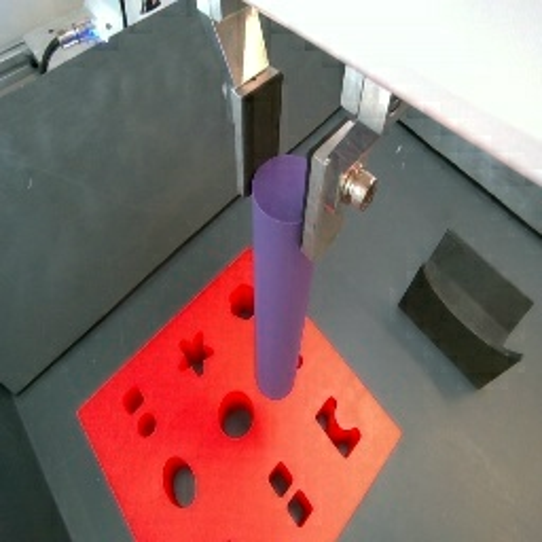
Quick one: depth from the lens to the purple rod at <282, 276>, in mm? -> Looks like 171 mm.
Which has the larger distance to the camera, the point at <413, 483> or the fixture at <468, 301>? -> The fixture at <468, 301>, by depth.
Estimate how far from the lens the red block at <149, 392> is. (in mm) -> About 334 mm.
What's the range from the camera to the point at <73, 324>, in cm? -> Around 39.6 cm.
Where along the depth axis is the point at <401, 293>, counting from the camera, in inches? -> That's 17.6 in.
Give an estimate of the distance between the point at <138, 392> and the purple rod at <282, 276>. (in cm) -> Just about 24.2 cm.
